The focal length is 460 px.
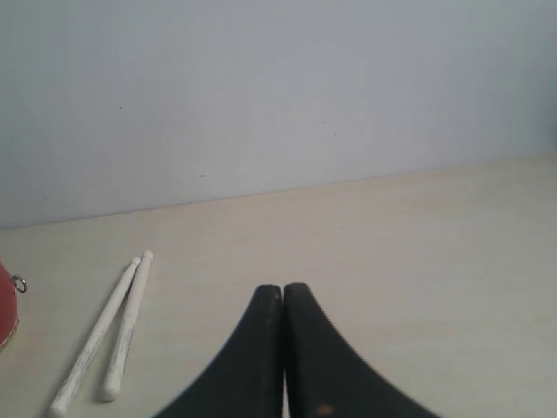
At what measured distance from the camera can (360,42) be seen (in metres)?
0.58

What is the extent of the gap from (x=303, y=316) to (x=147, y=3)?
544 mm

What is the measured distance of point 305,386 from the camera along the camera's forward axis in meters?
0.07

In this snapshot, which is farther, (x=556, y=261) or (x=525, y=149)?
(x=525, y=149)

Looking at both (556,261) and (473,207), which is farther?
(473,207)

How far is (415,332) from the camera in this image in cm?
40.2

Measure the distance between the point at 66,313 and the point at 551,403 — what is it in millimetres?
447

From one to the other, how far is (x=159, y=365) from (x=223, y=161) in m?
0.33

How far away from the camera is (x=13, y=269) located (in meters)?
0.59

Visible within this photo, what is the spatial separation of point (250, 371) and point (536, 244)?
50.3cm

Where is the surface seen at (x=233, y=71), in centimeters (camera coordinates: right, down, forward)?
(-6.0, -18.0, 59.4)

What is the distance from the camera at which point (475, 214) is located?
566mm

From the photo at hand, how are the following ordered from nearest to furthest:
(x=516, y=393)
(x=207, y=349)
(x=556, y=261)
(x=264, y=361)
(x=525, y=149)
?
(x=264, y=361), (x=516, y=393), (x=207, y=349), (x=556, y=261), (x=525, y=149)

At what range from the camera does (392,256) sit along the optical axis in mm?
508

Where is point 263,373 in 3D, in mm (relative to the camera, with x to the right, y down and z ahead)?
(-2, 28, 78)

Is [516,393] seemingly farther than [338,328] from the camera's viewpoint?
No

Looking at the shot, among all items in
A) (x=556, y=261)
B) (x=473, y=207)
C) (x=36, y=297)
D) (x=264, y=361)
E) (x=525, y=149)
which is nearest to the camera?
(x=264, y=361)

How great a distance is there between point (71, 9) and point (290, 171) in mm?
352

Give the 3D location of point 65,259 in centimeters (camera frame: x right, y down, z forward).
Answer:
(-27.7, 6.5, 59.9)

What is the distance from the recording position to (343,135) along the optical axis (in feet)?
2.15

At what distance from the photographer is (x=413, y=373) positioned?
1.195 ft

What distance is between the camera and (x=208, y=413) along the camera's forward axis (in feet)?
0.22

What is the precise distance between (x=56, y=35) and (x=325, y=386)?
609 millimetres
